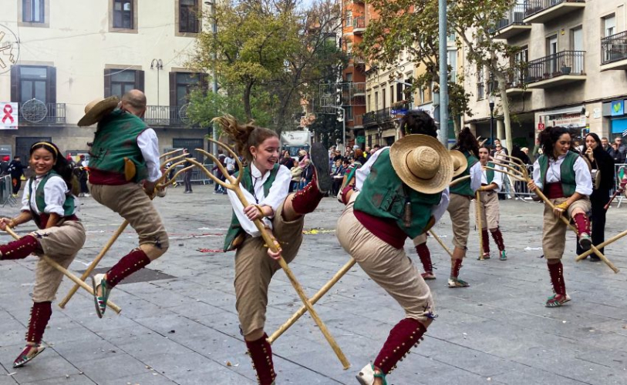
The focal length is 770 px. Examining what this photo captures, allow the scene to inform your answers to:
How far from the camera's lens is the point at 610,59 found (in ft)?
88.3

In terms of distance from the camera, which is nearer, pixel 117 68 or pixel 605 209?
pixel 605 209

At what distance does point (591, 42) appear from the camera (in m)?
28.8

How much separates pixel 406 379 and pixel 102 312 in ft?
7.71

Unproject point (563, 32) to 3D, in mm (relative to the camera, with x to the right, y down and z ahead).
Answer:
(10022, -6418, 30688)

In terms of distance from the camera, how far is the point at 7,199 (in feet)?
86.1

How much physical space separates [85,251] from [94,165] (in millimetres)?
6204

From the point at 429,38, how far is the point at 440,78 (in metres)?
6.77

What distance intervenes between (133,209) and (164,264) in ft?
13.9

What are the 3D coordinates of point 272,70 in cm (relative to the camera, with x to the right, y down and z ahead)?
(-185, -553, 3462)

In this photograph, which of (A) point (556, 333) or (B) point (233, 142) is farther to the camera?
(A) point (556, 333)

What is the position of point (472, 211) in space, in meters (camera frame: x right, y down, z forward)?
(4.02, 0.48, 19.34)

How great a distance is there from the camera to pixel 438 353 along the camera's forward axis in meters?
5.64

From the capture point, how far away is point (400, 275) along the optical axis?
14.4 feet

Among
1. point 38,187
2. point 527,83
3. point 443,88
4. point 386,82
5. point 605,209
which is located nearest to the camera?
point 38,187

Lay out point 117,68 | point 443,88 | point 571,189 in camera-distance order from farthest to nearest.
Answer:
point 117,68
point 443,88
point 571,189

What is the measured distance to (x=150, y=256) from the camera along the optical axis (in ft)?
20.7

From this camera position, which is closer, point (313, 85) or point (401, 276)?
point (401, 276)

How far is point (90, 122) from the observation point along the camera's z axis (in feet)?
20.0

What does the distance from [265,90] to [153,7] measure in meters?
8.33

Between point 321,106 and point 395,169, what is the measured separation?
182 feet

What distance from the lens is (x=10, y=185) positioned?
2661 cm

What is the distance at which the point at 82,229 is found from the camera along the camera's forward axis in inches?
240
